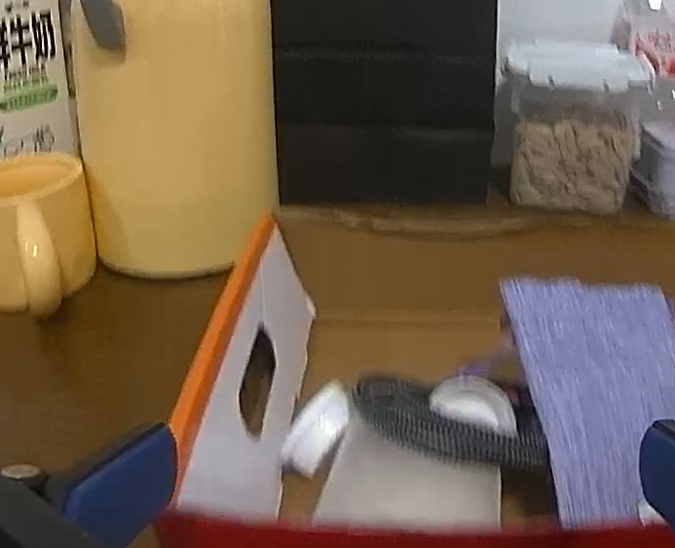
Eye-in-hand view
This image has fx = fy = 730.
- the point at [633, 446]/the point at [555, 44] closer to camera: The point at [633, 446]
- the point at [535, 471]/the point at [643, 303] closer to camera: The point at [535, 471]
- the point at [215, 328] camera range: 28.9 cm
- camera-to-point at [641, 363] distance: 29.2 cm
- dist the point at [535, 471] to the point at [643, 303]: 11.4 cm
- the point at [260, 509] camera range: 26.9 cm
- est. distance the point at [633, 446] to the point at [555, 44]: 44.4 cm
